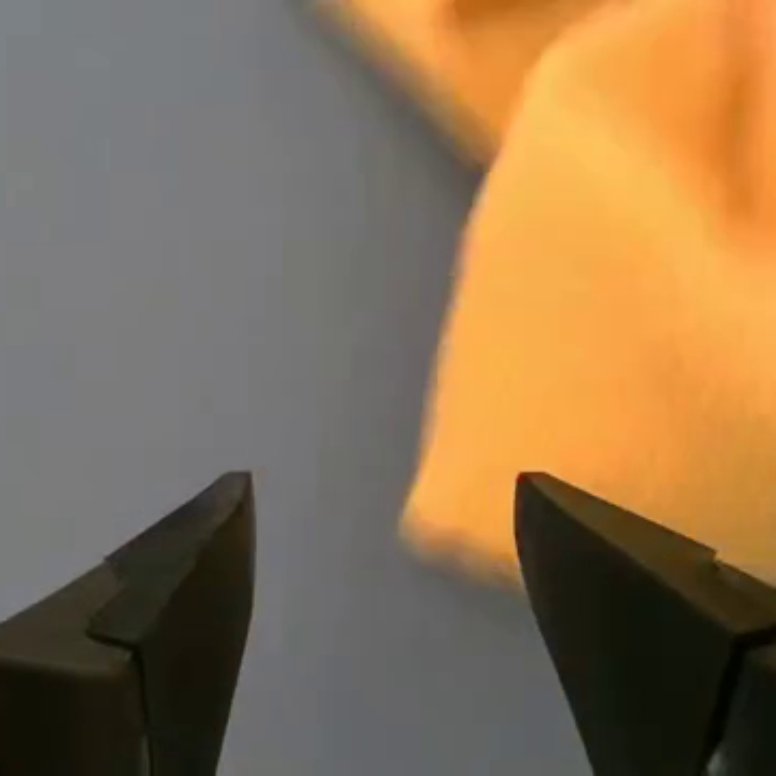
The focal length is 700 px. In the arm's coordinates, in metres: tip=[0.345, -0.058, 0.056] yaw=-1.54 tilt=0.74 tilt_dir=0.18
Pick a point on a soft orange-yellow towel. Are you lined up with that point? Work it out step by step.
Soft orange-yellow towel: pixel (727, 341)
Where the gripper would land if it went straight down: (399, 571)
Gap right in the picture ≈ 0.065 m
Gap up in the picture ≈ 0.036 m
Picture right, in the arm's axes = (cos(yaw), sin(yaw)) = (cos(-1.54), sin(-1.54)) = (0.031, -1.000)
Picture up, in the arm's axes = (-sin(yaw), cos(yaw)) = (1.000, 0.031)
Move = gap right × picture right + gap up × picture up = 0.065 × (0.031, -1.000) + 0.036 × (1.000, 0.031) = (0.038, -0.064) m
Target = tip + move = (0.345, -0.058) + (0.038, -0.064) = (0.383, -0.122) m
Distance to move = √(0.038² + (-0.064)²) = 0.074 m
Lined up (within 0.02 m)? 0.074 ≥ 0.02, so no
